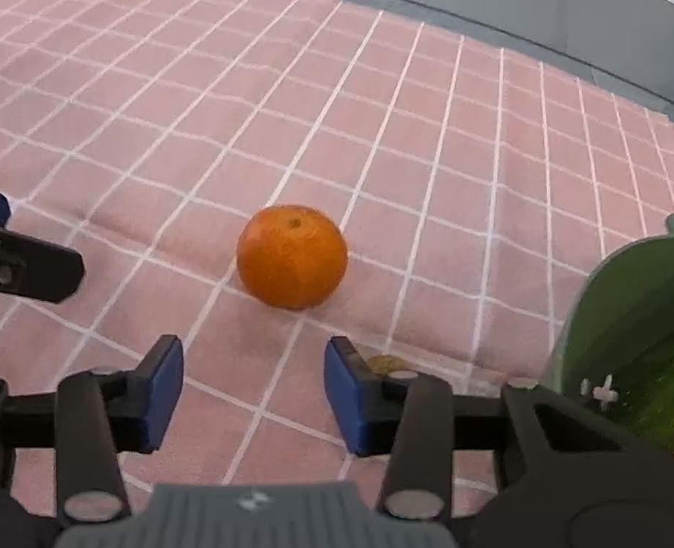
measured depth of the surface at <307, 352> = 228 mm
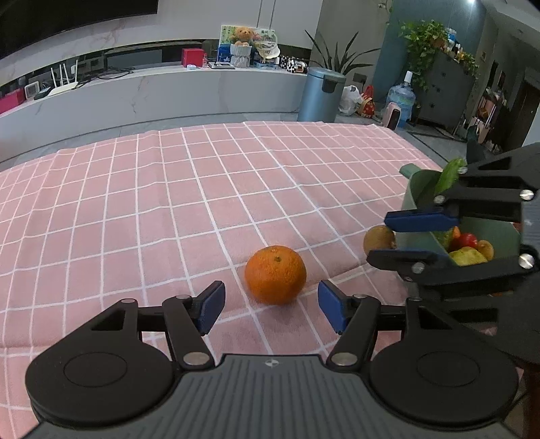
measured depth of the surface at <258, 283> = 176 mm
